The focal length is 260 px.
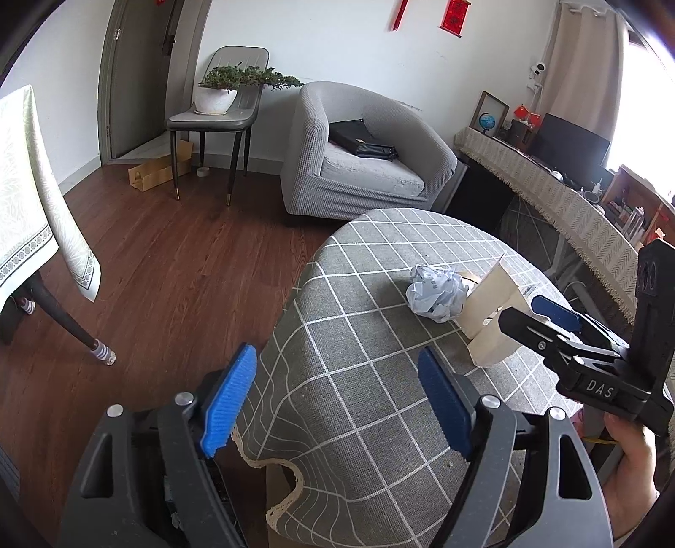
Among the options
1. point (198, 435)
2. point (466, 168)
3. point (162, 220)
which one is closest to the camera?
point (198, 435)

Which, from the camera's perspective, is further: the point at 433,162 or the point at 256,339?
the point at 433,162

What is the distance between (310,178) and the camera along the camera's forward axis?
93.0 cm

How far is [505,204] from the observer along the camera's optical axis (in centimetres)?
142.5

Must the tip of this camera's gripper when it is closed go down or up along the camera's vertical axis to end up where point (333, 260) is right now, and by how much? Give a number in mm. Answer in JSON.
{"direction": "up", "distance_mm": 52}

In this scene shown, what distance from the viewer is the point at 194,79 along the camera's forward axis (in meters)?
1.02

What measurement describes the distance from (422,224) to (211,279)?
0.74 meters

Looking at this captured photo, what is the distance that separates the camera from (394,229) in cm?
31.2

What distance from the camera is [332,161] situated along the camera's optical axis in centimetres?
91.9

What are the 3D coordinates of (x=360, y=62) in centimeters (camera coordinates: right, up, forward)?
(14.5, 122.2, 107.4)

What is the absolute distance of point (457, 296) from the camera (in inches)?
7.78

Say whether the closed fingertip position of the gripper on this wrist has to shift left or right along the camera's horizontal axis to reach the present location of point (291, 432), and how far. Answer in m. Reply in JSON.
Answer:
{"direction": "left", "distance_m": 0.034}

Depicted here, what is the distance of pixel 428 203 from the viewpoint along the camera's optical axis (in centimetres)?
113.6

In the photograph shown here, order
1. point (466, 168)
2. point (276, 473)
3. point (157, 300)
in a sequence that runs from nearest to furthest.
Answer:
point (276, 473)
point (157, 300)
point (466, 168)

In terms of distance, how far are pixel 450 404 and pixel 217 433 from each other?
0.08 metres

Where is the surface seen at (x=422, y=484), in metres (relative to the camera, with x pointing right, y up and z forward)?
(0.052, -0.122, 0.112)

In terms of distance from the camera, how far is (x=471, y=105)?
122.7 centimetres

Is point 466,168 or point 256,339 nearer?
point 256,339

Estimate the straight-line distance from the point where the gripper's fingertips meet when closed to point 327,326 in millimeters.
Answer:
52

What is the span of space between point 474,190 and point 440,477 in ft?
5.41

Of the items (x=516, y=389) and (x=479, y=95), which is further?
(x=479, y=95)

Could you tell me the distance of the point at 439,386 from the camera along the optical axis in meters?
0.09

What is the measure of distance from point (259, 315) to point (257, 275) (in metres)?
0.18

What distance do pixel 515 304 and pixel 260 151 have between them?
1601mm

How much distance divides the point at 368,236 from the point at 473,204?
4.935 feet

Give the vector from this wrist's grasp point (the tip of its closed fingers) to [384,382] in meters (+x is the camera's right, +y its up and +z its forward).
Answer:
(0.033, -0.034, 0.031)

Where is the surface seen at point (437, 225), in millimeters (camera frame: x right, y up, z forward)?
(155, 81, 366)
